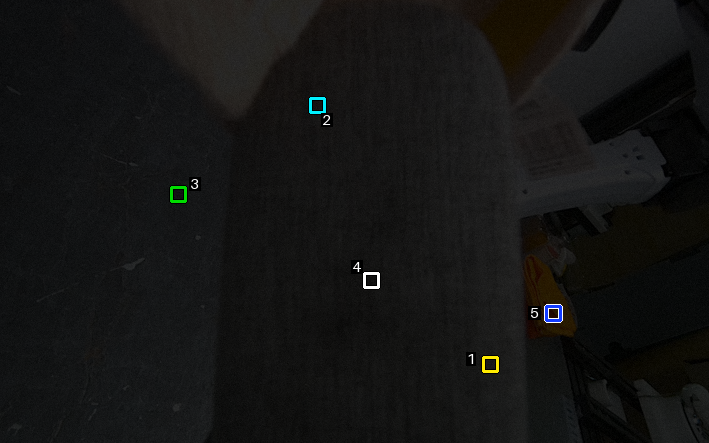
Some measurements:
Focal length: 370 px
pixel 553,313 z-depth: 624 mm.
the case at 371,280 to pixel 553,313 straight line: 665 mm.
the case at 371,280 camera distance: 66 mm.
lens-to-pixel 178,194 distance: 340 mm.
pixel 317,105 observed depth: 69 mm.
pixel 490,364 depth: 65 mm.
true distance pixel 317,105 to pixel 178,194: 309 mm.
